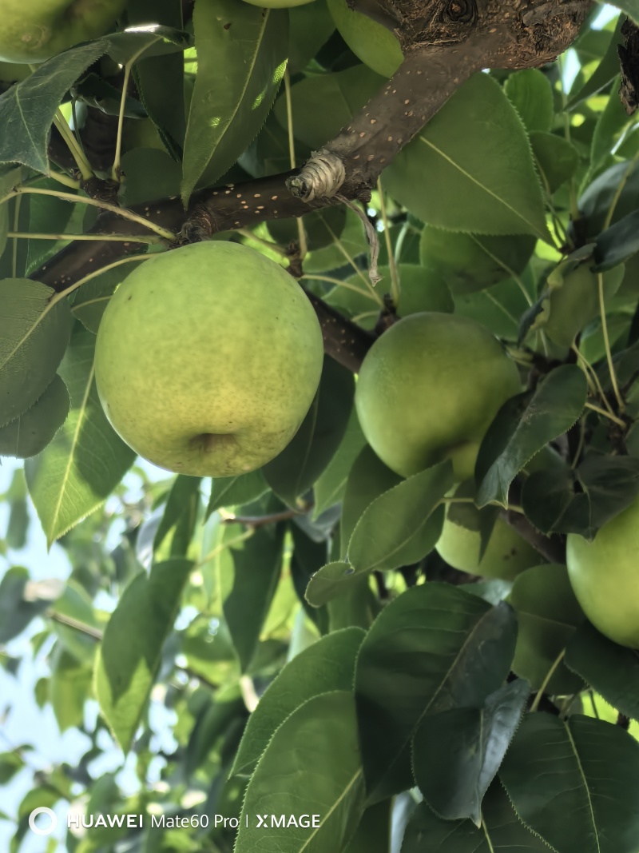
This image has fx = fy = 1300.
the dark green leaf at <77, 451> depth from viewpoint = 54.3 cm
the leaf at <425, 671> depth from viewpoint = 48.7 cm
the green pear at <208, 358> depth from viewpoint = 37.4 cm
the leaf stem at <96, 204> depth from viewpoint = 41.7 cm
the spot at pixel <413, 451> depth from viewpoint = 50.4 cm
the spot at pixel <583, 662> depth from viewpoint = 47.2 cm
